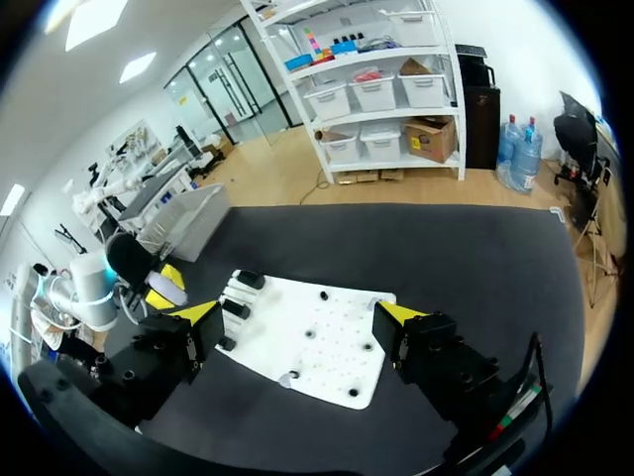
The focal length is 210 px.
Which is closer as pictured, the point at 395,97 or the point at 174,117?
the point at 395,97

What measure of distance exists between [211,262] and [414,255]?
42.8 cm

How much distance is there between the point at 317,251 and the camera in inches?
14.41

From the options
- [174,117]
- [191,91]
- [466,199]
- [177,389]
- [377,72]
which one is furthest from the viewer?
[174,117]

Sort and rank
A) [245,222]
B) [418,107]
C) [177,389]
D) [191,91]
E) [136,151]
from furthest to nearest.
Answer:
[191,91]
[136,151]
[418,107]
[245,222]
[177,389]

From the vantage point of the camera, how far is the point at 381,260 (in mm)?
303

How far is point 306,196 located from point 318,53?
1.220 m

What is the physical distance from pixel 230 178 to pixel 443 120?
270.2 cm

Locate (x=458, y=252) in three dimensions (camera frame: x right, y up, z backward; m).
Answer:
(0.230, -0.032, -0.252)

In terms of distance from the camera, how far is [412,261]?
0.279m

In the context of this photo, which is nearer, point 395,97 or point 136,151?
point 395,97

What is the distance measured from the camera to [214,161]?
3.563m

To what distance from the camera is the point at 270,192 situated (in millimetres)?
2096

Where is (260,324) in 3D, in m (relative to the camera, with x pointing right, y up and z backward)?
(-0.069, -0.145, -0.298)

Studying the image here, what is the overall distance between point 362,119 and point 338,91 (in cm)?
25.4

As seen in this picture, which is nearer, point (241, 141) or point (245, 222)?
point (245, 222)

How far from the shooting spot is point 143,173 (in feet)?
10.064

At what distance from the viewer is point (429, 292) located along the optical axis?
0.238 meters

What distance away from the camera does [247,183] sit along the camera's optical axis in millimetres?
2473

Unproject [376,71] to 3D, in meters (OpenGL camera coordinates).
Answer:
(0.429, 0.950, -0.927)

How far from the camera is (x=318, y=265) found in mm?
345

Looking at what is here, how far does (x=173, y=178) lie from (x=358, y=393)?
1.805 m

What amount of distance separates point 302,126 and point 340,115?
2173 millimetres
